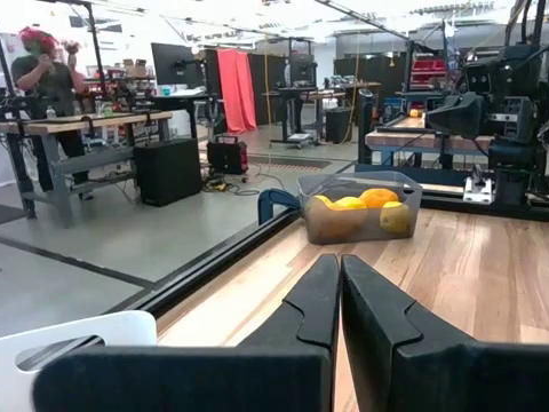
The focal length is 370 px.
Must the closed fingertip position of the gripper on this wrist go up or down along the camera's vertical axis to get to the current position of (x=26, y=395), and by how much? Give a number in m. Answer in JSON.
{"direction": "down", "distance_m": 0.118}

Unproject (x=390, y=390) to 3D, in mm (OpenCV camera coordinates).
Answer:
(19, 31, 59)

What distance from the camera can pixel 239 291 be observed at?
47.1 centimetres

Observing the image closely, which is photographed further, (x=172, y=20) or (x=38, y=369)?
(x=172, y=20)

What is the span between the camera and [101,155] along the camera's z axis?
3.637 metres

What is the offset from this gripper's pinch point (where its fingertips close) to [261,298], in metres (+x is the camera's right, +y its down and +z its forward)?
(-0.035, 0.092, 0.345)

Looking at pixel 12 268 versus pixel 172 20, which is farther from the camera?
pixel 172 20

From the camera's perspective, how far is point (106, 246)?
2.884m

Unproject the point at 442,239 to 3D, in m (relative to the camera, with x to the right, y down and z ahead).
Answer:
(0.270, 0.054, 0.573)

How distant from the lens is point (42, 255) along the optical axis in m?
2.803

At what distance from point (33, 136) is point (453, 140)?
3.476 metres

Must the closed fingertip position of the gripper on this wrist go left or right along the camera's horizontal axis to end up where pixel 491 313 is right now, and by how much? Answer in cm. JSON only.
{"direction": "right", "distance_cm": 21.9}

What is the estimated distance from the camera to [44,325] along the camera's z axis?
1972 mm

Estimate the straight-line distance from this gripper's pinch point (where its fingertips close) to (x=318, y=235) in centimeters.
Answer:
48.0

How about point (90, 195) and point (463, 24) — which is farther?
point (463, 24)

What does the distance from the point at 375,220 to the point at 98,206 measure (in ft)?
12.358

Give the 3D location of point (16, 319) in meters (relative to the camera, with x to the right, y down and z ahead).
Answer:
(-1.337, 0.594, 2.038)

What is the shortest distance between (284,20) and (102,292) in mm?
4597

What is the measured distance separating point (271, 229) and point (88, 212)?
11.576ft

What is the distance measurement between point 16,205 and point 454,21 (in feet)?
18.765

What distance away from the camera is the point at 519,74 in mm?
525

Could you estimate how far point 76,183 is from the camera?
3.766 metres

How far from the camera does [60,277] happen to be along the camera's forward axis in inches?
97.21

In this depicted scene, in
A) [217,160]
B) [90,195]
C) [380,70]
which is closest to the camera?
[90,195]

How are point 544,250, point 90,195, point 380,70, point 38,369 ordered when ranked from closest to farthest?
1. point 38,369
2. point 544,250
3. point 90,195
4. point 380,70

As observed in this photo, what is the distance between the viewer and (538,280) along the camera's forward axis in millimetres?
438

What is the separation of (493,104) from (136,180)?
12.352 ft
